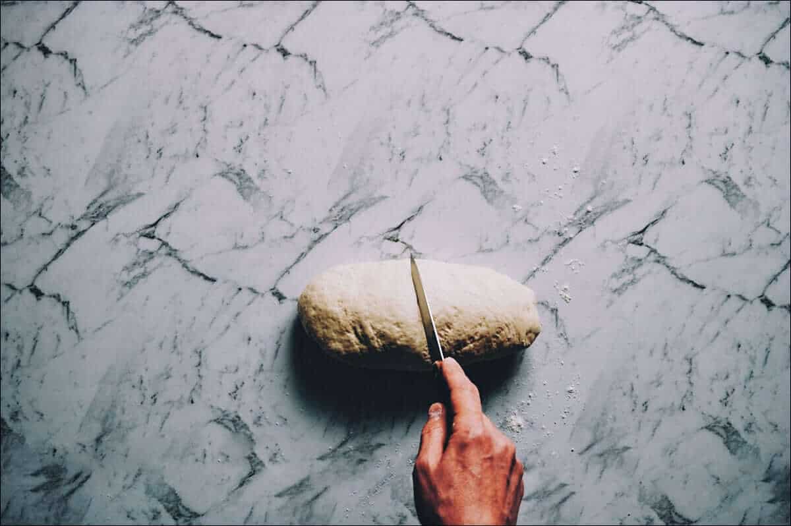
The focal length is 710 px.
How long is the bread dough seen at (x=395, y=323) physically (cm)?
21.9

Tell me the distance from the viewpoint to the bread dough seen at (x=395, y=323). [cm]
64.5

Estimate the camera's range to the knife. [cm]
64.4

